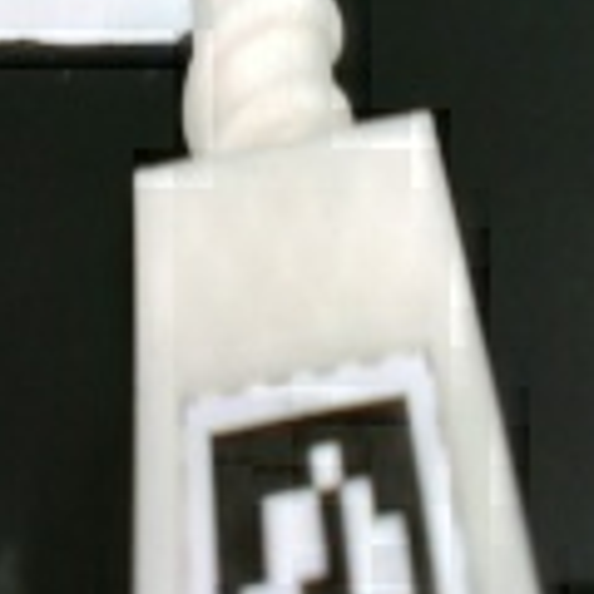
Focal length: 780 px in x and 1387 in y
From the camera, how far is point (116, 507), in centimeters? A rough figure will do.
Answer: Maybe 11 cm.
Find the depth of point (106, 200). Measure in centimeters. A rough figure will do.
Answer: I'd say 14 cm.
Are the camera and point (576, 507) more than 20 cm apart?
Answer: nope
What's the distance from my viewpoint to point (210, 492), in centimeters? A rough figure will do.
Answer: It's about 8 cm away.
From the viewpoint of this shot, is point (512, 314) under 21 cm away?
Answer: yep
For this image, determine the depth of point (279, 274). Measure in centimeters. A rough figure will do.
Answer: About 9 cm.
